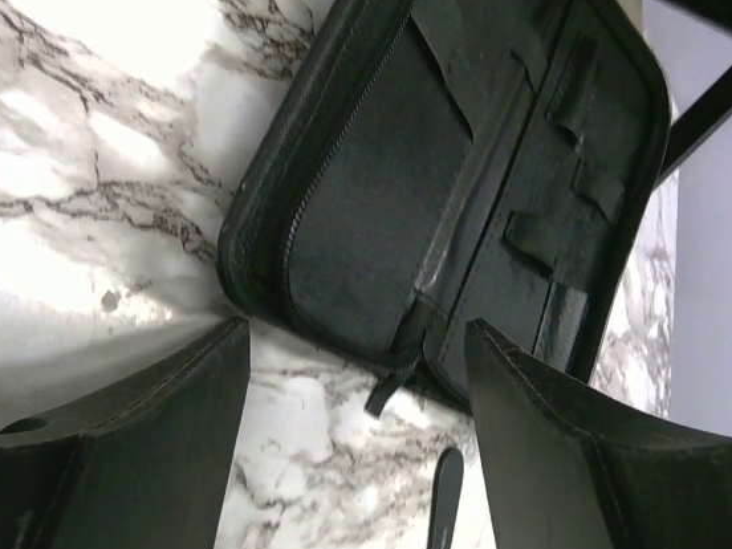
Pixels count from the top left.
The surface at (662, 428) — depth? In m, please. Its depth is about 0.072m.
I need the depth offset of the surface at (488, 303) relative to the surface at (7, 418), please. In m, please. Around 0.119m deeper.
Is it the case that the surface at (333, 210) is closer to the camera than the surface at (337, 499)? (yes/no) Yes.
Checking: how far is the surface at (313, 16) from my camera right now? In m, please. Estimated at 0.179m.
what depth is the surface at (296, 483) at
In m, please. The surface at (296, 483) sits about 0.170m away.
How far is the surface at (7, 418) away from the surface at (662, 428)? In m, please. The distance is about 0.124m.
